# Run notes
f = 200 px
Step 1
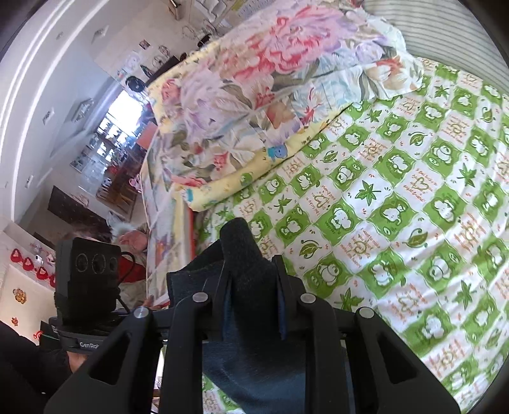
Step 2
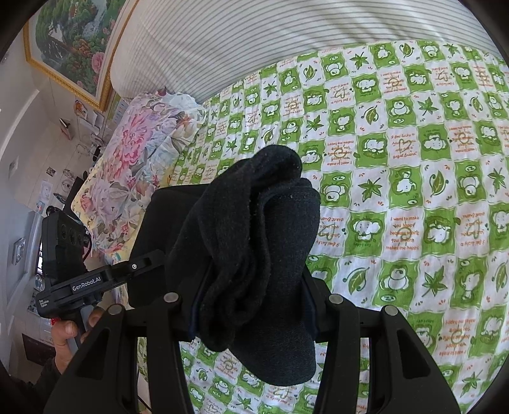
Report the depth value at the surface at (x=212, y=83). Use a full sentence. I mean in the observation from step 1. From the lens, the surface at (x=212, y=83) is about 0.255 metres away.
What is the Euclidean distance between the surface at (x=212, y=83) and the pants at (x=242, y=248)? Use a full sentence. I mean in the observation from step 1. The distance from the surface at (x=212, y=83) to the pants at (x=242, y=248) is 0.269 metres.
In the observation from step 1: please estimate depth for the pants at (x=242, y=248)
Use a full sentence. The z-distance from the camera to the pants at (x=242, y=248) is 0.115 metres.
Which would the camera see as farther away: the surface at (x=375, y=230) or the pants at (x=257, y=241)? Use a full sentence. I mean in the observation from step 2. Depth comparison of the surface at (x=375, y=230) and the pants at (x=257, y=241): the farther is the surface at (x=375, y=230).
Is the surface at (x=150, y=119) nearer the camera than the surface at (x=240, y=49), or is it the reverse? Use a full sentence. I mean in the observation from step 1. In the depth comparison of the surface at (x=150, y=119) and the surface at (x=240, y=49), the closer one is the surface at (x=240, y=49).
